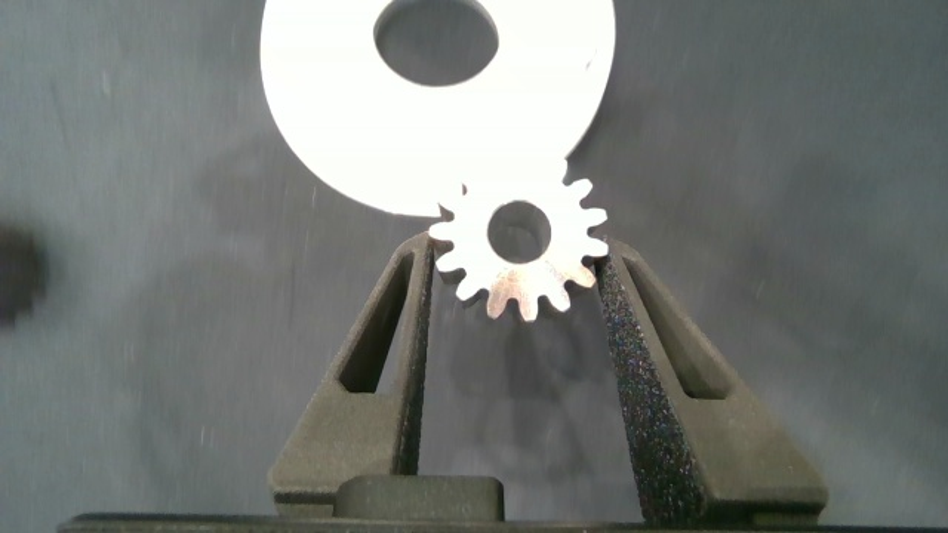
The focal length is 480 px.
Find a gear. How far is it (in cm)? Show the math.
Position in the image: (505, 209)
Edges: (444, 254), (607, 247)
Size in pixels = sqrt((607 - 444)**2 + (254 - 247)**2) = 163 px
Physical size ~ 3.7 cm
Distance from the camera = focal length * physical size / size in pixels = 480 * 3.7 / 163 = 10.9 cm
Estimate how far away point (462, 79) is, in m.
0.190
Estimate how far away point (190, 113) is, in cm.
19.1
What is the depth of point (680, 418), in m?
0.073
